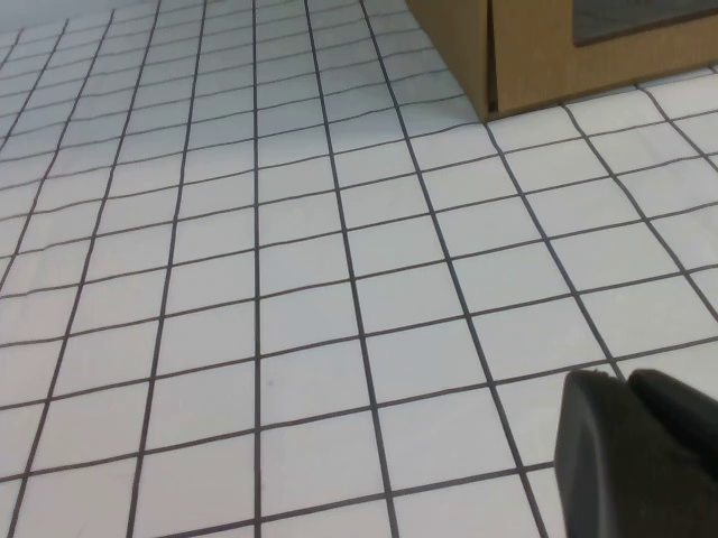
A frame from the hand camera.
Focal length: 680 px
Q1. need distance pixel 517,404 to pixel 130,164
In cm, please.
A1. 30.8 centimetres

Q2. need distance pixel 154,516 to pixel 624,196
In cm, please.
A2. 26.5 centimetres

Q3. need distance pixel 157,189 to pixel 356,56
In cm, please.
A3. 19.3 centimetres

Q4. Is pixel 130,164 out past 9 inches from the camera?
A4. yes

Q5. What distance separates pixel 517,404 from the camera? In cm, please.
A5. 26.5 centimetres

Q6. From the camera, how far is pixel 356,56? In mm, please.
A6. 518 millimetres

